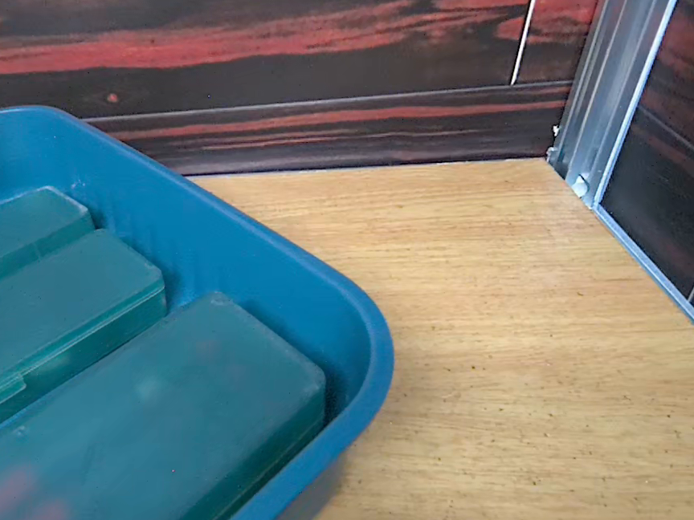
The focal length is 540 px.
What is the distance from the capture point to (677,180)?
42.4 cm

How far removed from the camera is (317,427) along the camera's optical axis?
199mm

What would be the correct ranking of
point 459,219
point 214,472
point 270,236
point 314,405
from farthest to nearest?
point 459,219
point 270,236
point 314,405
point 214,472

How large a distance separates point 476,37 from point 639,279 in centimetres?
19.6

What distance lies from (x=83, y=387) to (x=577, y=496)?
19.8 cm

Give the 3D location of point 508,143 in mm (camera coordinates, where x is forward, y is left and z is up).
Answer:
(495, -121, 87)

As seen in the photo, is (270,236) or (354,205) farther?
(354,205)

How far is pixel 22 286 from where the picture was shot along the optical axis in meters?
0.26

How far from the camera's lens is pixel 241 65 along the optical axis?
418mm

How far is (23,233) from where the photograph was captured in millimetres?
296

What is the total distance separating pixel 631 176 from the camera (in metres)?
0.46

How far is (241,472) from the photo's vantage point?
6.81 inches

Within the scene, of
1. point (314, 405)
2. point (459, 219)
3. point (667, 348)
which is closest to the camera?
point (314, 405)

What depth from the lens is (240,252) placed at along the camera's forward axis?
0.809ft

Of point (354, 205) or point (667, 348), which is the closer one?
point (667, 348)

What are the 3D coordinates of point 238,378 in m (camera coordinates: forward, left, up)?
(0.196, 0.040, -0.041)

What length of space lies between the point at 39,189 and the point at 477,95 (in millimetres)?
344

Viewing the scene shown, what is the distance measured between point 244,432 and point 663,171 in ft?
1.19

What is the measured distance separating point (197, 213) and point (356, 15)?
0.741 feet

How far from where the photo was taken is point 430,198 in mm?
414

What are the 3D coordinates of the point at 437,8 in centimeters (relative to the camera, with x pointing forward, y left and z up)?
(42.7, -5.8, 16.8)

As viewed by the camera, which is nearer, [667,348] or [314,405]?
[314,405]

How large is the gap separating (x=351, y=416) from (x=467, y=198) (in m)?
0.27
